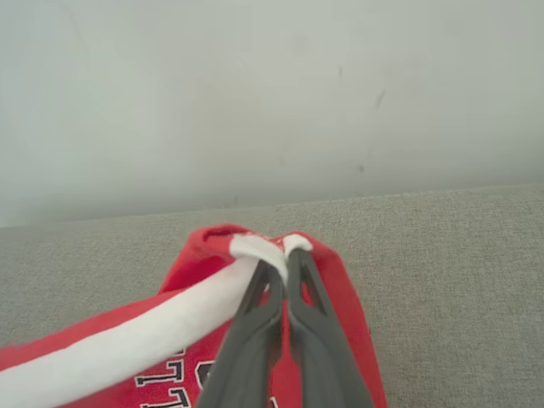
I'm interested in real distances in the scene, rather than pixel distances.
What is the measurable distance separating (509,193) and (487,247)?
0.05 metres

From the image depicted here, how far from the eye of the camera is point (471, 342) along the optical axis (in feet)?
0.57

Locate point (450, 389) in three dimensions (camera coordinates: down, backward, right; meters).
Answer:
(0.090, -0.163, 0.086)

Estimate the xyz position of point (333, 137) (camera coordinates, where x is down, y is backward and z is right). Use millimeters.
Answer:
(-69, -374, 64)

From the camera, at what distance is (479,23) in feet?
0.86

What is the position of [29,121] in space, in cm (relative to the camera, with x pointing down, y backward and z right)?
(-9.8, -44.8, -28.9)

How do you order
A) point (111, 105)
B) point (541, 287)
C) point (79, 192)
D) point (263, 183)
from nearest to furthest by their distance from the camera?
1. point (541, 287)
2. point (111, 105)
3. point (263, 183)
4. point (79, 192)

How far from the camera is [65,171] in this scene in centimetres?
51.5

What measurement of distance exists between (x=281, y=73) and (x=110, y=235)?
8.28 inches

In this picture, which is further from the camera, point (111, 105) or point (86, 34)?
point (111, 105)

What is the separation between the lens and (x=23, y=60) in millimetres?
378

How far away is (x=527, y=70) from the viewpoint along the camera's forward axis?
11.02 inches

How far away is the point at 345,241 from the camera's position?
9.69 inches

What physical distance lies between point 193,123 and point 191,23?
0.361 ft

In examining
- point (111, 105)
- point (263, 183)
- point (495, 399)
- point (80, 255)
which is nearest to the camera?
point (495, 399)

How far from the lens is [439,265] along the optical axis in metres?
0.21

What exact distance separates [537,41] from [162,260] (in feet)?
1.09

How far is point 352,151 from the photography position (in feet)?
1.26

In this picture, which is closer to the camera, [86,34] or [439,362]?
[439,362]

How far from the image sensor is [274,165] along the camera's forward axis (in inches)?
16.65

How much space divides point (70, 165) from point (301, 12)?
37.3 cm

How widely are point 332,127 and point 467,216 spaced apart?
171 millimetres

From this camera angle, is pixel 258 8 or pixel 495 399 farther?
pixel 258 8
